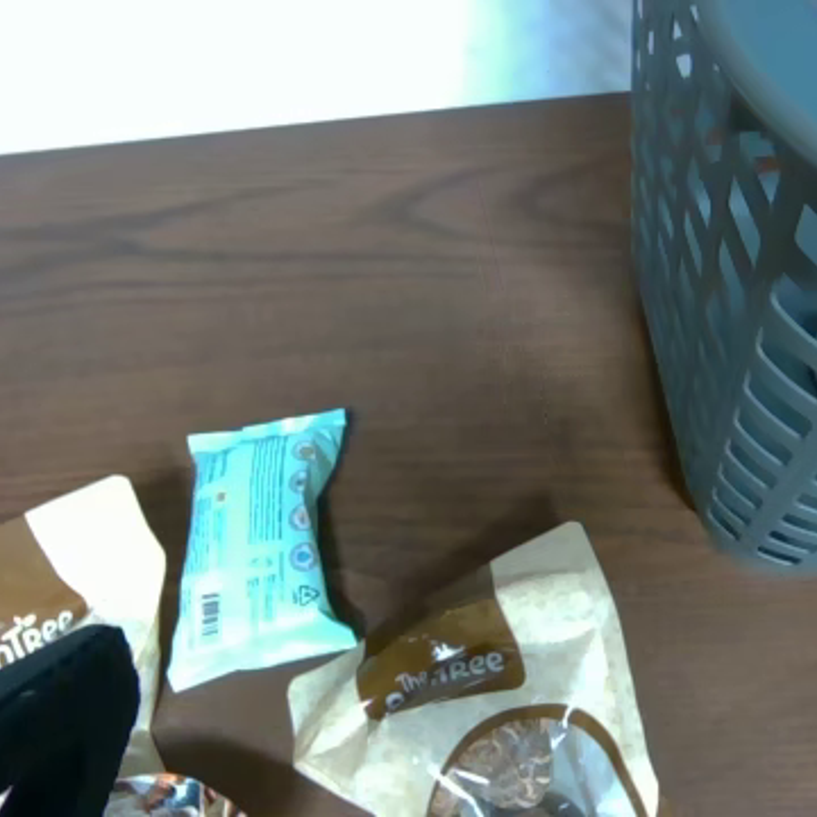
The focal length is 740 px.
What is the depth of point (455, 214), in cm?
48.9
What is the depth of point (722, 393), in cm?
24.6
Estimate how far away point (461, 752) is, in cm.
28.1
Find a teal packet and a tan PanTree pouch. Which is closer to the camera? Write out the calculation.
Teal packet: at (257, 620), depth ≈ 32.8 cm
Tan PanTree pouch: at (468, 718), depth ≈ 28.7 cm
Compare the depths: 28.7 < 32.8
Closer: tan PanTree pouch
